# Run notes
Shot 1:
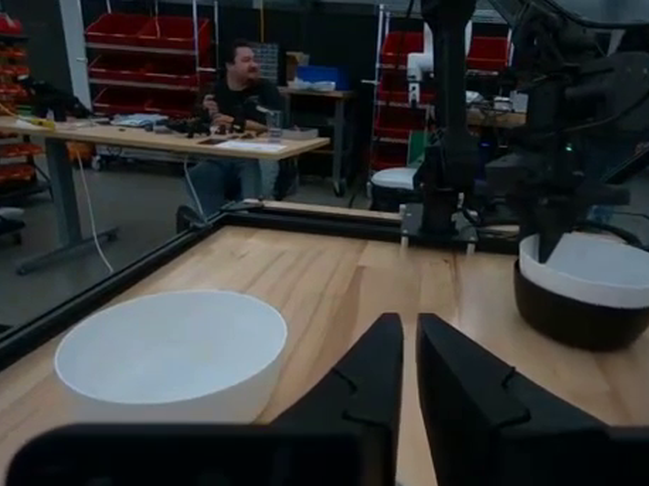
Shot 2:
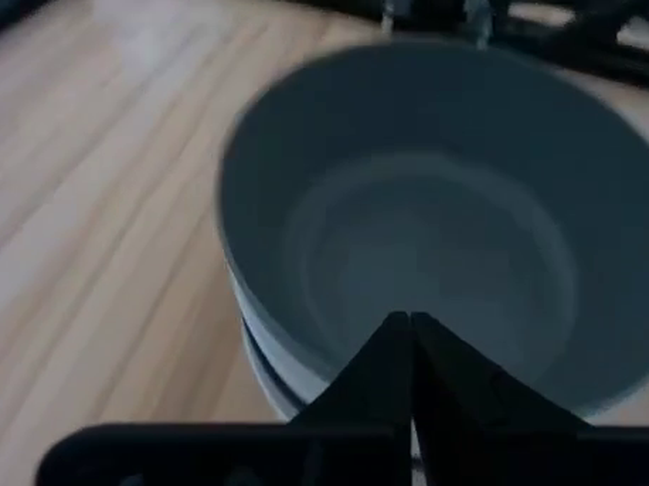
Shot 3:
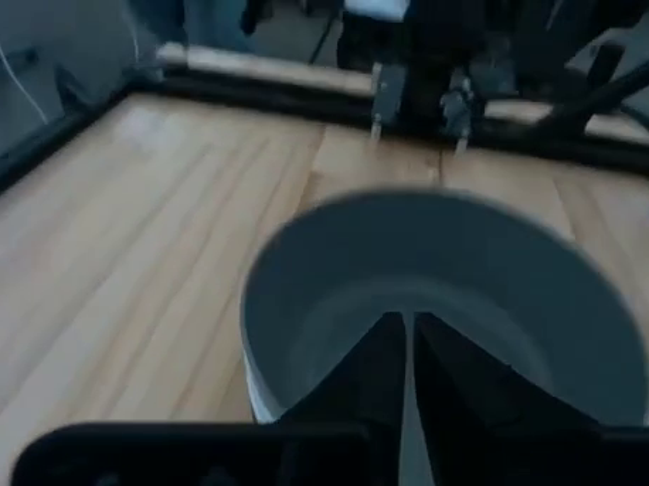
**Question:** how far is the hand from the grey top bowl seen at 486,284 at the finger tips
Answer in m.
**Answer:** 0.15

